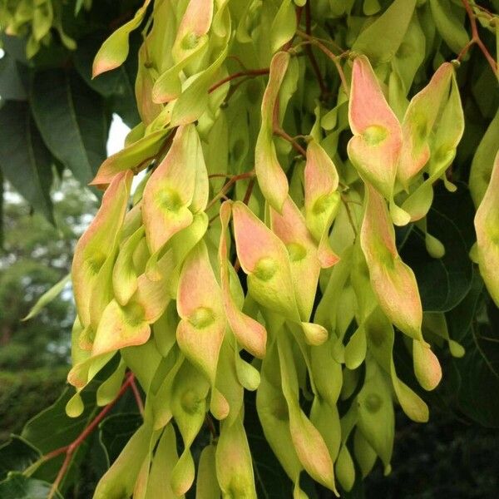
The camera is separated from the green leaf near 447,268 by forty-two centimetres.
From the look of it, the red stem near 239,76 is thirty-six centimetres from the camera.
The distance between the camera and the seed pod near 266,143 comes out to thirty-three centimetres.
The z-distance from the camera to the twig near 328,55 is thirty-six centimetres.
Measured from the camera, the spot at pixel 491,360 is forty-nine centimetres away.
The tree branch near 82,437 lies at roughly forty-two centimetres from the camera.
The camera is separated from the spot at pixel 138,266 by thirty-two centimetres.
